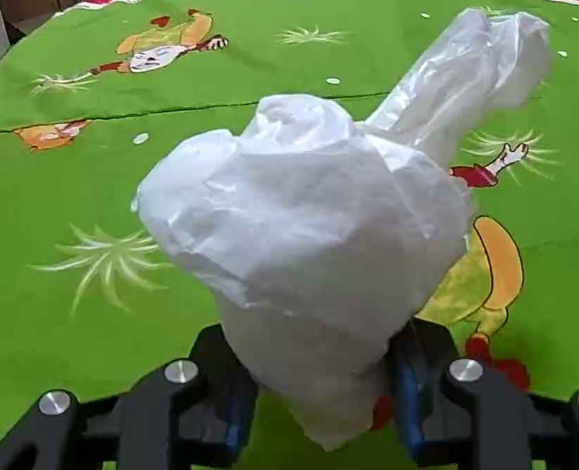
[INFO] depth at the spot at pixel (300, 38): 370 mm
[INFO] the spot at pixel (274, 35) camera depth: 374 mm
[INFO] the spot at pixel (186, 418) vs the spot at pixel (17, 3) closest: the spot at pixel (186, 418)
[INFO] camera range to the spot at pixel (578, 360): 144 mm
[INFO] the spot at pixel (377, 4) camera depth: 439 mm
[INFO] the spot at pixel (192, 283) distance from lens: 185 mm
